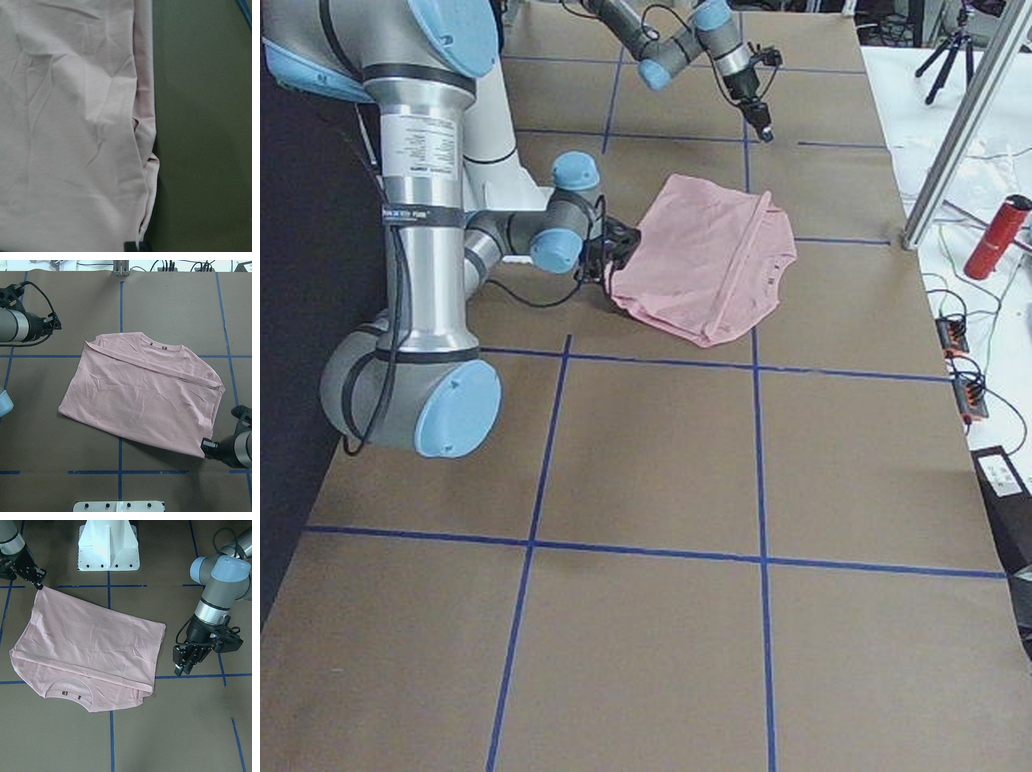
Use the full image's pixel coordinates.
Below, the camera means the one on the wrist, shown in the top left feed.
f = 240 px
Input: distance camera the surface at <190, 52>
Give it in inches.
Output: 8.4 inches
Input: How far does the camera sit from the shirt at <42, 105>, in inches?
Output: 9.3 inches
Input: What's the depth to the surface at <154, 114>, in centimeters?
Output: 21.9 centimeters
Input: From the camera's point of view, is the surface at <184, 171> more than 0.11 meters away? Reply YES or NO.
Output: YES
